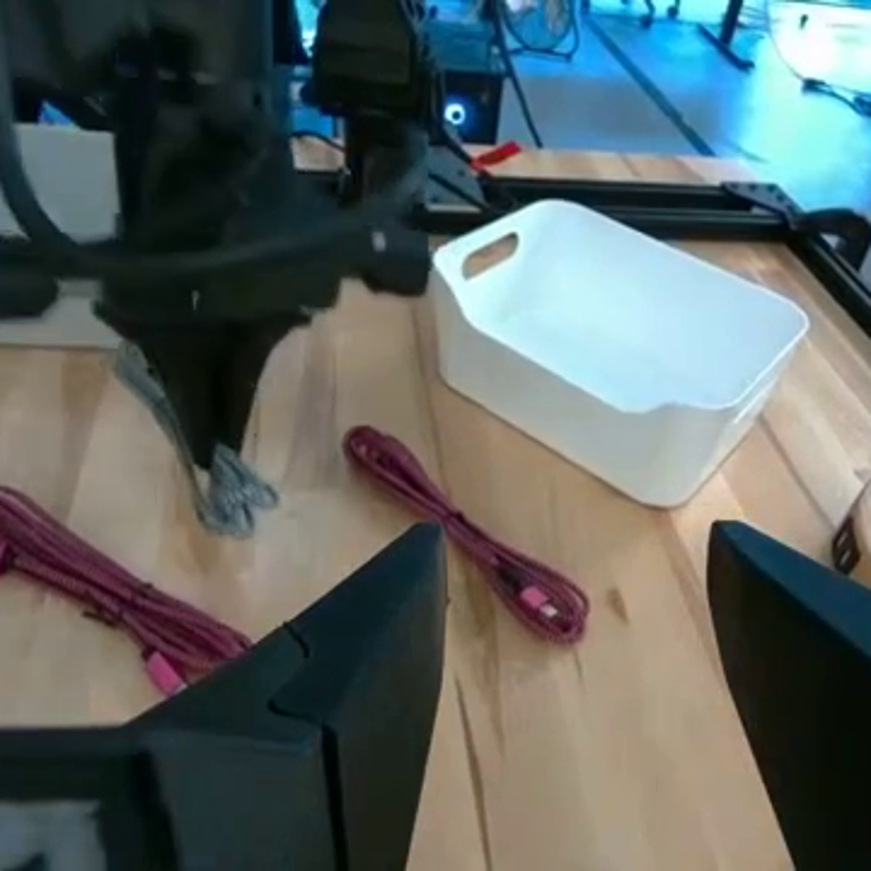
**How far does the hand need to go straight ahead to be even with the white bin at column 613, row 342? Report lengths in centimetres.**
~43.1 cm

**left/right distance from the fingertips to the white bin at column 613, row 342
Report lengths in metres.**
0.052 m right

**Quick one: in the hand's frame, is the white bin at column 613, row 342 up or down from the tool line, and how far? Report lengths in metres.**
0.077 m down

